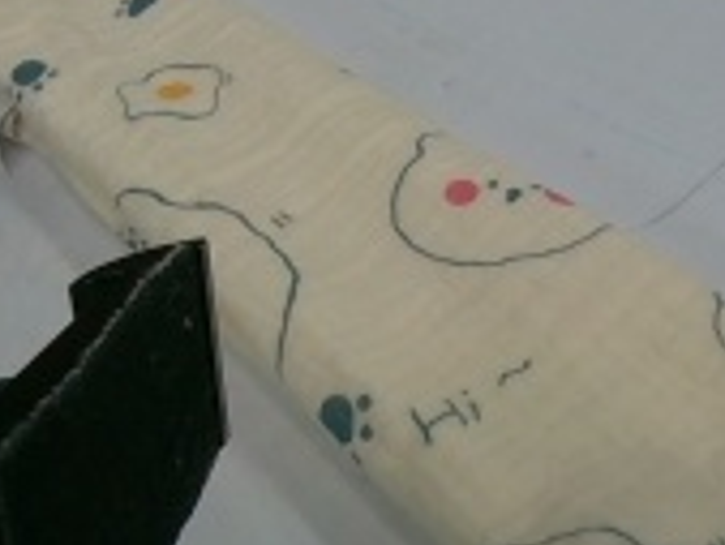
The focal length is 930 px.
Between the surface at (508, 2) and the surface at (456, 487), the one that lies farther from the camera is the surface at (508, 2).
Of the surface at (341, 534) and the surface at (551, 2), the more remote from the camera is the surface at (551, 2).
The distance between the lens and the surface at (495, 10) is 272 millimeters.
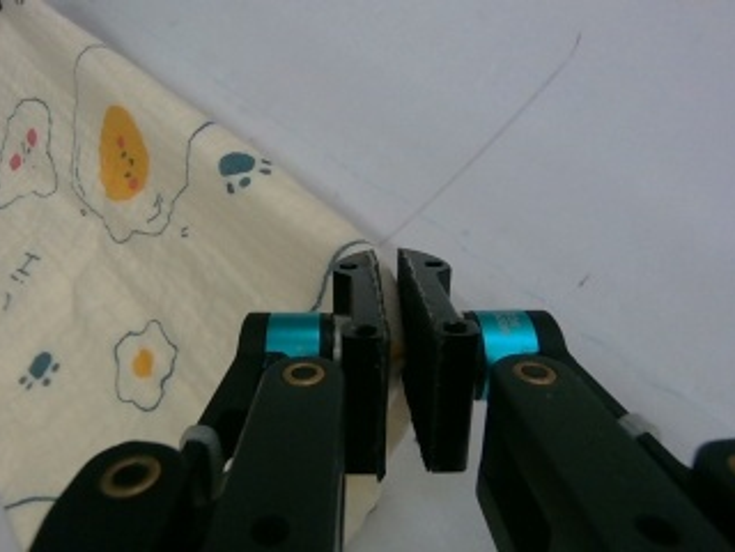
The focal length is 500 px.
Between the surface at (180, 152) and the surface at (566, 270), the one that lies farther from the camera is the surface at (180, 152).
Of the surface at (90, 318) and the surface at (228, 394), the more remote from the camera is the surface at (90, 318).
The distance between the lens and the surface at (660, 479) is 53 millimeters.
